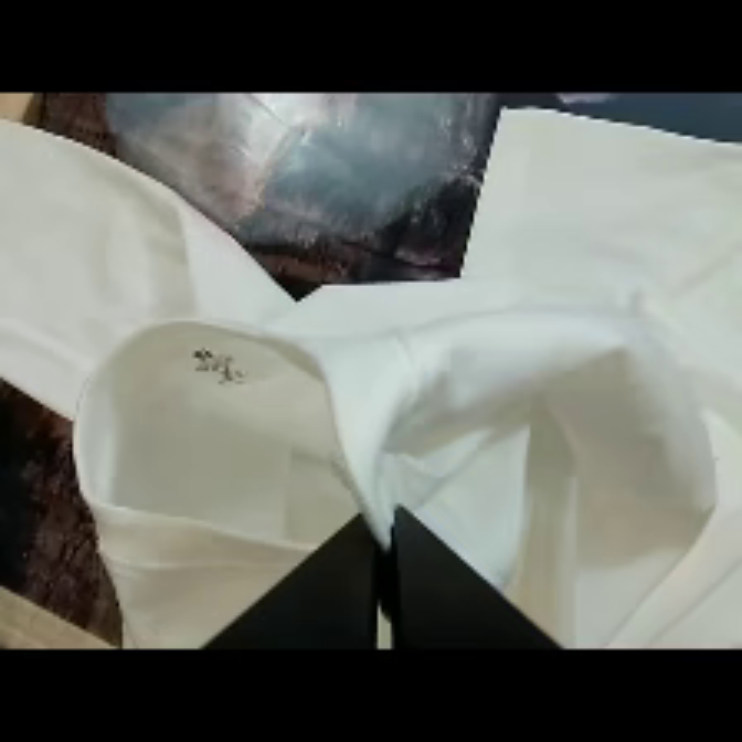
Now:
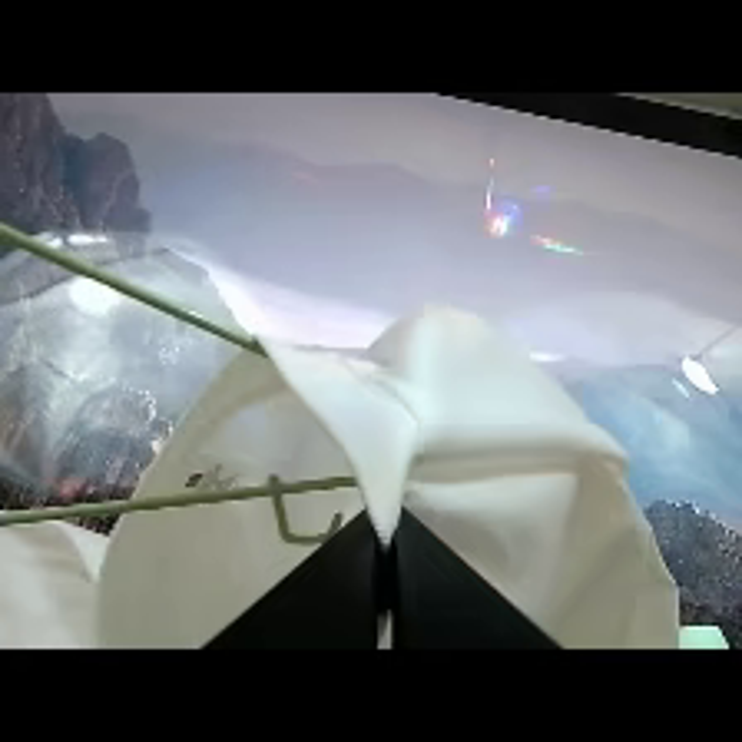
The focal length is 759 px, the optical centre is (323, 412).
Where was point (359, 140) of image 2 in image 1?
out of view
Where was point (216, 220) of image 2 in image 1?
out of view
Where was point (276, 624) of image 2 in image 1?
on the gripper
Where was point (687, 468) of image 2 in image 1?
out of view
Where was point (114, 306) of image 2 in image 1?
out of view
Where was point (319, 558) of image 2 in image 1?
on the gripper
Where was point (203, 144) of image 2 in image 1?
out of view
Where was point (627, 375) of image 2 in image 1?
out of view
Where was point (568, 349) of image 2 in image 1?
out of view
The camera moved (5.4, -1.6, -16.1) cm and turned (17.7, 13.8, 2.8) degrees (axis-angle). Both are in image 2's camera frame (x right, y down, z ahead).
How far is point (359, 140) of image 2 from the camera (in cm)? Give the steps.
Match in image 1: out of view, so can't triangulate
Depth ≈ 66.4 cm
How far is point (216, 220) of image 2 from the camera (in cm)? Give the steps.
Match in image 1: out of view, so can't triangulate
Depth ≈ 63.4 cm
